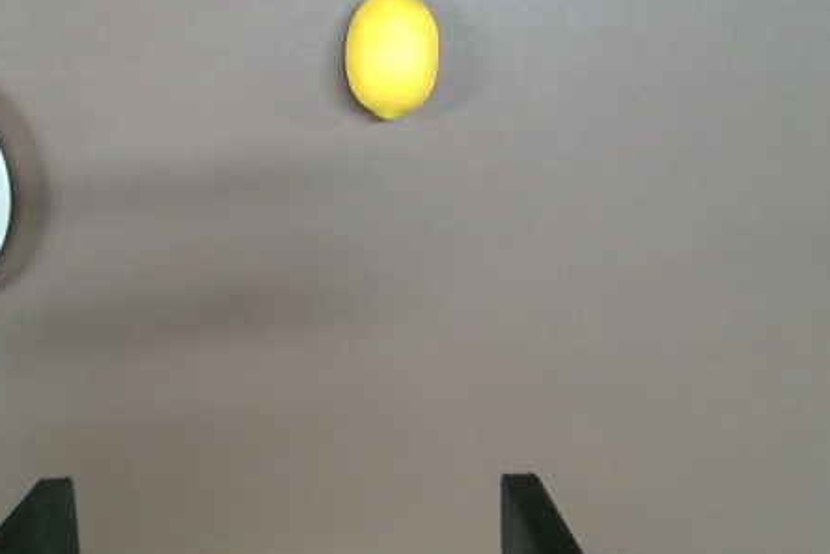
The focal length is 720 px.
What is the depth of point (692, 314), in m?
0.571
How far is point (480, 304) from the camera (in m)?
0.570
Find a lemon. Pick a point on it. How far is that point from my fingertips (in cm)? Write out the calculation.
Where the fingertips would meet: at (290, 485), depth: about 16.4 cm
Lemon: at (392, 53), depth: about 47.1 cm
Ahead = object depth - fingertip depth = 47.1 - 16.4 = 30.7 cm
Right of the fingertips: about 4.6 cm
Down from the fingertips: about -17.1 cm
Straight-line distance = sqrt(ahead^2 + right^2 + down^2) = sqrt(30.7^2 + 4.6^2 + (-17.1)^2) = 35.4 cm
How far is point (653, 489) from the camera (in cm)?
60.5
